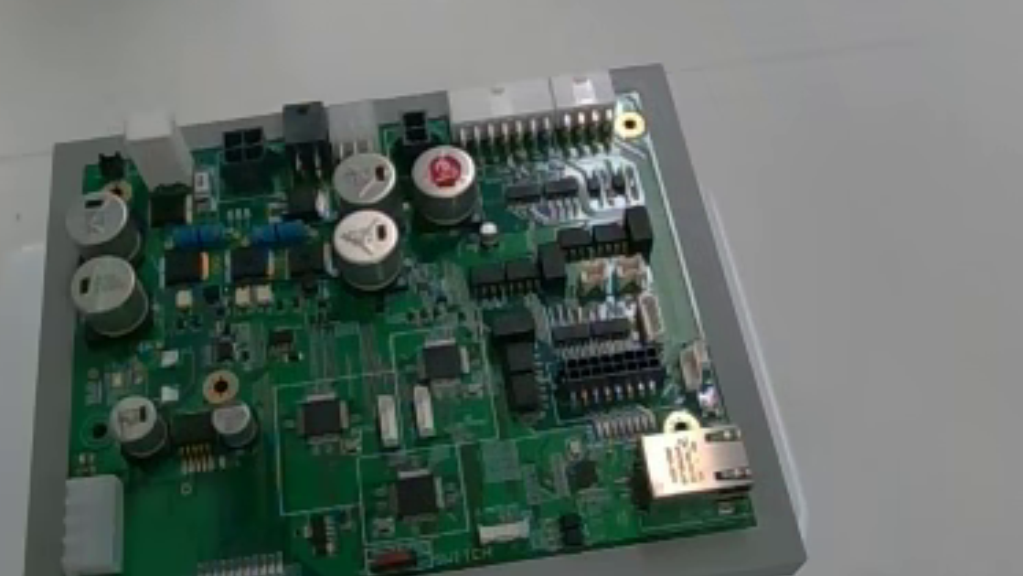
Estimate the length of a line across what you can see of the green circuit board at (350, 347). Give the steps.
Real size ~ 17.0 cm
Edges: (72, 380), (696, 307)
Size in pixels = sqrt((696 - 72)**2 + (380 - 307)**2) = 628 px
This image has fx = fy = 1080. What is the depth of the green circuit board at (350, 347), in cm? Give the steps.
Distance from the camera = focal length * real size / size in pixels = 1080 * 17.0 / 628 = 29.2 cm
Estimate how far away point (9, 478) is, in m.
0.30
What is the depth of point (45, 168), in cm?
50.8
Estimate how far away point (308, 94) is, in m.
0.53
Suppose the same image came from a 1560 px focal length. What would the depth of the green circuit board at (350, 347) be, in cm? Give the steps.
Distance from the camera = focal length * real size / size in pixels = 1560 * 17.0 / 628 = 42.2 cm
